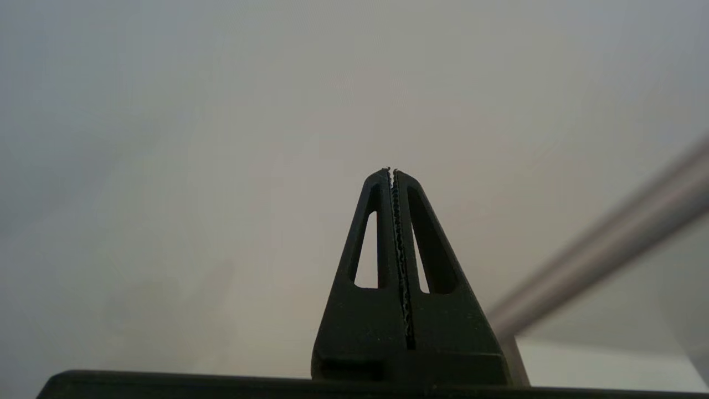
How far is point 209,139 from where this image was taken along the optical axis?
0.805 ft

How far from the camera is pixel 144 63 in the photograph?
8.03 inches

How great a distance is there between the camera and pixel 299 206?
0.997 ft

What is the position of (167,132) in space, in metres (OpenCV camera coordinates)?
(-0.125, -0.045, 0.237)

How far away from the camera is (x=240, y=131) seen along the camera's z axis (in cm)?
24.7

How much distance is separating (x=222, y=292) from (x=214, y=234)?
102 millimetres

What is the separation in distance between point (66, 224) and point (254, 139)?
7.20 inches

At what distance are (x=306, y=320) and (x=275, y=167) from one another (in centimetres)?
24.8

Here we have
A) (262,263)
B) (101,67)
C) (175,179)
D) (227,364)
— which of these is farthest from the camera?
(227,364)

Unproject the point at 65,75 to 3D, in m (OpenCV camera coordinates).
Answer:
(-0.166, -0.071, 0.203)

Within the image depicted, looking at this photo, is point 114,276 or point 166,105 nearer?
point 166,105

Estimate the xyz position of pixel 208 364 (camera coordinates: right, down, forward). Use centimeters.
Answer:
(-22.4, 25.0, 54.1)

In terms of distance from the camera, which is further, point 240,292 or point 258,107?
point 240,292

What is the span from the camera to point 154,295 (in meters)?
0.381

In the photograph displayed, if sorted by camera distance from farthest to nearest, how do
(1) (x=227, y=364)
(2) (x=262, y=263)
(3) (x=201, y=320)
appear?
1. (1) (x=227, y=364)
2. (3) (x=201, y=320)
3. (2) (x=262, y=263)

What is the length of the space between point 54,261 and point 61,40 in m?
0.232

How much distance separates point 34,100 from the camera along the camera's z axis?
0.213 meters

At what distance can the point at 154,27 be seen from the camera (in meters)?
0.190

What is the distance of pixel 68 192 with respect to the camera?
26.6 centimetres

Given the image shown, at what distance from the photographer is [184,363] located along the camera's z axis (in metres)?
0.531

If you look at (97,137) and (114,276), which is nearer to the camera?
(97,137)

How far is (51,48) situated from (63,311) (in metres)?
0.333

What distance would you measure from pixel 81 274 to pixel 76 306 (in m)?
0.076
